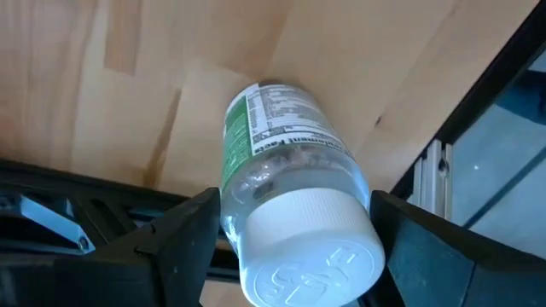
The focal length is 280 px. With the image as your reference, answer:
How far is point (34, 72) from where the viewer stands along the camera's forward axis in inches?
5.91

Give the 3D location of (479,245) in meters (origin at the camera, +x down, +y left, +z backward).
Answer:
(0.021, -0.048, -0.064)

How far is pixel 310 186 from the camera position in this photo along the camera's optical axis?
0.293 feet

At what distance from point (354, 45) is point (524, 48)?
11.7 cm

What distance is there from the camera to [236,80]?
16.7cm

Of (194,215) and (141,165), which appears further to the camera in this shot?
(141,165)

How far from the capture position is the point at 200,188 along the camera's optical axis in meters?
0.210

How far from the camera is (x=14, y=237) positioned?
19.0 centimetres

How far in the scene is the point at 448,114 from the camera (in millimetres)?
201

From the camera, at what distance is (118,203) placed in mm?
183

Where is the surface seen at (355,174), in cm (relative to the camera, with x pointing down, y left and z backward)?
(0.7, -3.0, -10.4)

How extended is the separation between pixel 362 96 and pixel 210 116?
3.97 inches

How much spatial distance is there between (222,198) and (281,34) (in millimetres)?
102

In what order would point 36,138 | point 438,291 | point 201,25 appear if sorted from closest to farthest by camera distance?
point 438,291, point 201,25, point 36,138

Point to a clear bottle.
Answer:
(290, 205)

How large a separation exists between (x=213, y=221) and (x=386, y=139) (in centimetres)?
15.6

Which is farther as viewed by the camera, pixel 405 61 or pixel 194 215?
pixel 405 61

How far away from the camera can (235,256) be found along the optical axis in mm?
247
